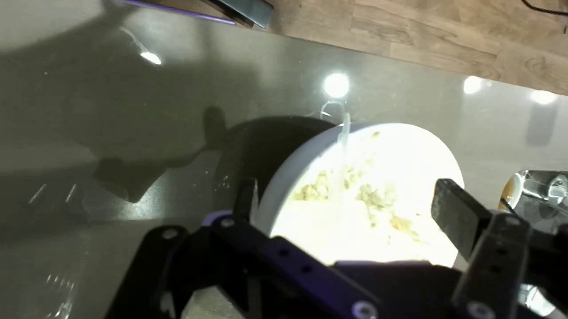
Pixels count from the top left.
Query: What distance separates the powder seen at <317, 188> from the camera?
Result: 8.1 in
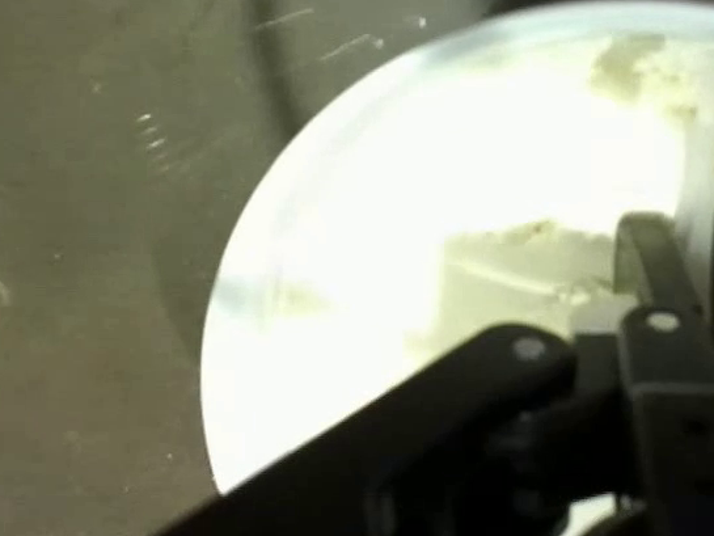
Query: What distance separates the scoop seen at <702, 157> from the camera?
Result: 6.6 in
